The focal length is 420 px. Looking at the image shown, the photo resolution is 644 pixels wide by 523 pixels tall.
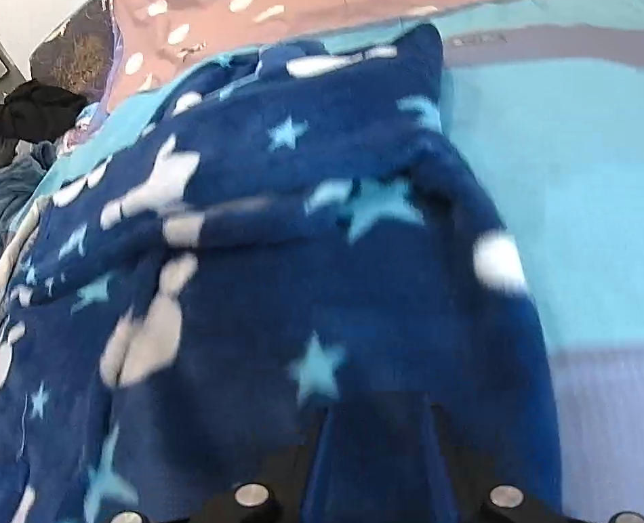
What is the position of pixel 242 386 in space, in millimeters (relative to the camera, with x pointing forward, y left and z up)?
(157, 32, -48)

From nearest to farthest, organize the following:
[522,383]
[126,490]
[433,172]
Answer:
[522,383], [126,490], [433,172]

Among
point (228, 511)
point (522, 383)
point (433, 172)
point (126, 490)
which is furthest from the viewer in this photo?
point (433, 172)

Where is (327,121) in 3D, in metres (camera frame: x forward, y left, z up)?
(0.238, -0.002, 0.083)

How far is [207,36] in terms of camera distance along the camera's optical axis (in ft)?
2.790

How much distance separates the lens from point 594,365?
0.118m

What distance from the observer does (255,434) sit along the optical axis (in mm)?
140

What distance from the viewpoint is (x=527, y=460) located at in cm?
9.8

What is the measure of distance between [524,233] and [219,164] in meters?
0.175

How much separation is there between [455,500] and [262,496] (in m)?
0.040

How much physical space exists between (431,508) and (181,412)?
0.109 m

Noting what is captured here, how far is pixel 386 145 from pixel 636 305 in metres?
0.144

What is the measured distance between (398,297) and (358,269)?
0.083 ft

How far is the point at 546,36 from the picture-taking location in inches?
13.00

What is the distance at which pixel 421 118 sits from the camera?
0.214 meters

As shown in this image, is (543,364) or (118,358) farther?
(118,358)

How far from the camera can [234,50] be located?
0.723m

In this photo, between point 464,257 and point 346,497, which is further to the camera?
point 464,257

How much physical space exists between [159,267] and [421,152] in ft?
0.518

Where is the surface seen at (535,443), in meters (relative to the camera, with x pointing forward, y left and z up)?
(0.100, -0.061, -0.052)

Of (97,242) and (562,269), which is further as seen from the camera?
(97,242)

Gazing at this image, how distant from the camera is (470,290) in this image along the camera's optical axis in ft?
0.459

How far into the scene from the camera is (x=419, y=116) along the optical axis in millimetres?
217
